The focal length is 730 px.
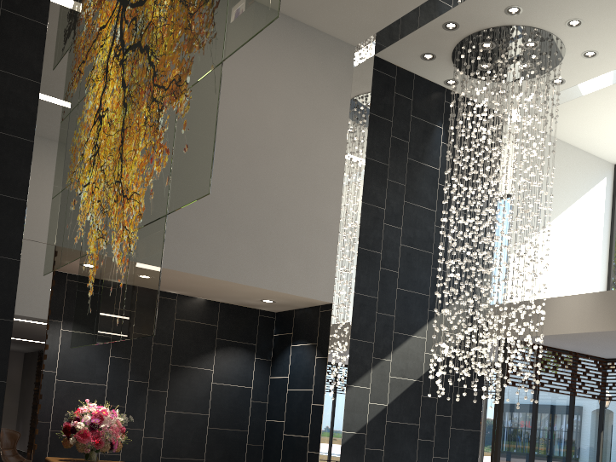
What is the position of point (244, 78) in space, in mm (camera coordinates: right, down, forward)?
(-688, -1613, 8525)

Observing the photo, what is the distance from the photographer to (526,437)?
400 inches

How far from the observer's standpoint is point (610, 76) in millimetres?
9609

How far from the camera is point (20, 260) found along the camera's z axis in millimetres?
6807

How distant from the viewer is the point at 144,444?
8.39 meters

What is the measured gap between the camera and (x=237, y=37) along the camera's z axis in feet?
10.5

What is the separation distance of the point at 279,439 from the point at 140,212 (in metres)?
5.83

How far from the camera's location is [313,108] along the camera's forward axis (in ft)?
29.5

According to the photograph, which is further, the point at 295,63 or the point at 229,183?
the point at 295,63

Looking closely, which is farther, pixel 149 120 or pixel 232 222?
pixel 232 222

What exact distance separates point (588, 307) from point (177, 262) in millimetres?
5104

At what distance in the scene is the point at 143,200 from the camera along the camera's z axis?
3.80m

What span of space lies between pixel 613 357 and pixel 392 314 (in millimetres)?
4191

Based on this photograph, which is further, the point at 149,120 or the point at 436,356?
the point at 436,356

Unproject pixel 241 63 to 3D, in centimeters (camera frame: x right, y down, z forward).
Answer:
(-72, -177, 854)

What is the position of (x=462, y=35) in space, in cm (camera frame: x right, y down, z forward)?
(177, -218, 905)

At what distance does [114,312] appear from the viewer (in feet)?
12.7

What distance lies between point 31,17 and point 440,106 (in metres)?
5.16

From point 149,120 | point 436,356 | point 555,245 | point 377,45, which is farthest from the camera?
point 555,245

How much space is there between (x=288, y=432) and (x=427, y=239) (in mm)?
3065

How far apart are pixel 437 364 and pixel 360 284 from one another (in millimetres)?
1578

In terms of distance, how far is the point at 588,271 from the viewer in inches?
451

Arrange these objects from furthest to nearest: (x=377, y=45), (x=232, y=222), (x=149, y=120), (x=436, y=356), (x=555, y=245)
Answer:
1. (x=555, y=245)
2. (x=377, y=45)
3. (x=436, y=356)
4. (x=232, y=222)
5. (x=149, y=120)
